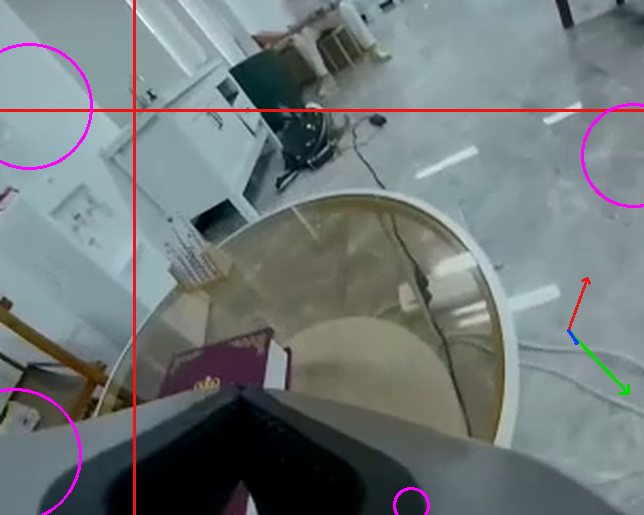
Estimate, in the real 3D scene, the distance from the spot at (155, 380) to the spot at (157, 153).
1.35m.
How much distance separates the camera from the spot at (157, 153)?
1.47m.
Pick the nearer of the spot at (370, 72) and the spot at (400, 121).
The spot at (400, 121).
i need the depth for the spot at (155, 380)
0.53m.
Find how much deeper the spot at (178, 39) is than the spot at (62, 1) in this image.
1.14m.
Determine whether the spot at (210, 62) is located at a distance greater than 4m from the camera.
Nope.
